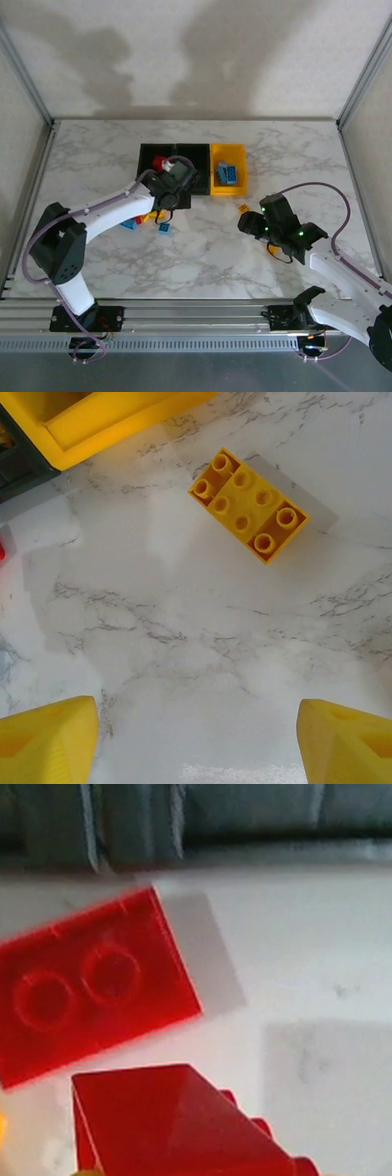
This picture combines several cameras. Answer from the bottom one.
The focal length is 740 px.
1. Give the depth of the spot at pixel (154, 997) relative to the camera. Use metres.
approximately 0.167 metres
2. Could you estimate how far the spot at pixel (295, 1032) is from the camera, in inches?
approximately 7.4 inches
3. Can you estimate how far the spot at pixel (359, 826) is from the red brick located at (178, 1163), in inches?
approximately 3.9 inches
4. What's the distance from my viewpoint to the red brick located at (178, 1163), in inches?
approximately 3.2 inches
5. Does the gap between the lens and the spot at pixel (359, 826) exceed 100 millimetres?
yes
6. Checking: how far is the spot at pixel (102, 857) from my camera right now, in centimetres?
approximately 15.7 centimetres
